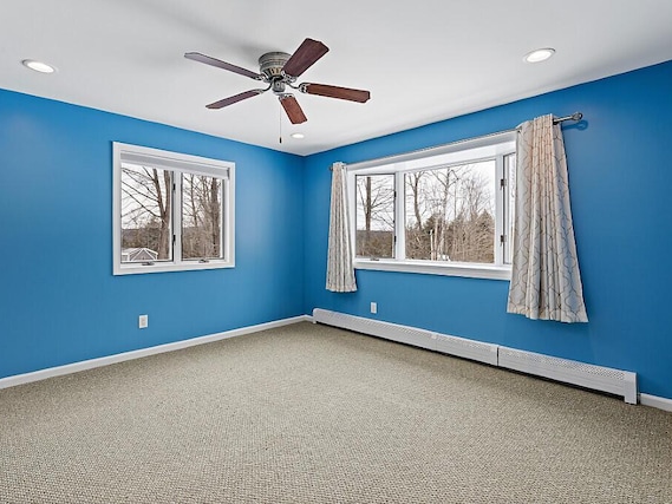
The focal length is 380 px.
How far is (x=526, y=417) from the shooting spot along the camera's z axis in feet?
8.14

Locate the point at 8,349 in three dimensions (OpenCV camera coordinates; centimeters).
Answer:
(-259, 78, 306)

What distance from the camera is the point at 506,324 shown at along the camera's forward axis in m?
3.40

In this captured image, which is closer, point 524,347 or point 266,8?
point 266,8

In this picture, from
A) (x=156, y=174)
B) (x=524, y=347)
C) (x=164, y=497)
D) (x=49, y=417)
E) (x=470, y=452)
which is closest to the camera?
(x=164, y=497)

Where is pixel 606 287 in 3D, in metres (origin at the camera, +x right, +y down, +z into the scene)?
(1.99, 0.26, 2.81)

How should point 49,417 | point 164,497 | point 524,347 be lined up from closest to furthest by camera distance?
point 164,497, point 49,417, point 524,347

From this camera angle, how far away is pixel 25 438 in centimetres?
223

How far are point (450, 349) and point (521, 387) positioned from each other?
842 millimetres

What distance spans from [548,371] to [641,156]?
5.65 ft

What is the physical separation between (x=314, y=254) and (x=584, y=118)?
11.0 feet

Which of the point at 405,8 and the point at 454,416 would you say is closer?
the point at 405,8

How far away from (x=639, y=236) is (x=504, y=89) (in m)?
1.47

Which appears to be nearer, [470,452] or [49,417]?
[470,452]

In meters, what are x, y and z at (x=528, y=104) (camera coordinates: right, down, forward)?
(1.61, -1.24, 3.20)

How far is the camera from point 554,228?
9.66 ft

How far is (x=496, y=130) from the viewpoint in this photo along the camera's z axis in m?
3.42

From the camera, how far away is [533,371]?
125 inches

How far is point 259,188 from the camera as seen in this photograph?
483cm

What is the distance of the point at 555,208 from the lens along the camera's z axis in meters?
2.93

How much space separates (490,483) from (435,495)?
0.30 meters

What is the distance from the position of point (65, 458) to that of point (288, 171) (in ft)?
12.9

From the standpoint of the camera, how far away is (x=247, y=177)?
470 centimetres
